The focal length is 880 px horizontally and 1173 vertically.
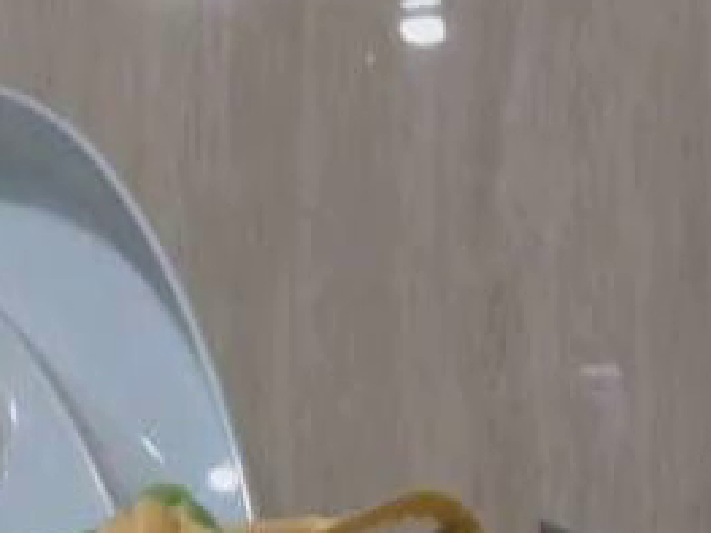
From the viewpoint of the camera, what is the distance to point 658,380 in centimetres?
42.3

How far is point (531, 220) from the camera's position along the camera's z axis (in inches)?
17.83

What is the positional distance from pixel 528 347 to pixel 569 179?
7.0cm

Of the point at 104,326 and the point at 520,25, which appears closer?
the point at 104,326

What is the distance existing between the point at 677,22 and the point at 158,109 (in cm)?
29.5

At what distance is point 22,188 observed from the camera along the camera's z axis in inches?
12.26

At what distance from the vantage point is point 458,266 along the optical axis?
46.1cm

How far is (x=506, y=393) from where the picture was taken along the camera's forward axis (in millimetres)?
446

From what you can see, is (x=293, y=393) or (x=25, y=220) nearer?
(x=25, y=220)

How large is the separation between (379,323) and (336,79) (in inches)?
4.20

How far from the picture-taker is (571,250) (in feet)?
1.459

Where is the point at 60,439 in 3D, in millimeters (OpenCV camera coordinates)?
(-75, 34, 235)

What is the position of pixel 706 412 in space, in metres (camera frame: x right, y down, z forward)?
(0.175, 0.054, 0.414)

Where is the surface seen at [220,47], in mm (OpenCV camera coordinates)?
(-76, -94, 521)

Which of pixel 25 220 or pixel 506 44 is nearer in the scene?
pixel 25 220

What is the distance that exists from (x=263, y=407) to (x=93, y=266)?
0.697ft

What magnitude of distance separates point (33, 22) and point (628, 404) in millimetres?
392

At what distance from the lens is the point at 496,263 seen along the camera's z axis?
0.455 metres

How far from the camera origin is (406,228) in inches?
18.58

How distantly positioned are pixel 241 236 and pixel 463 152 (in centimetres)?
12.9

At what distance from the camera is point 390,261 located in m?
0.472
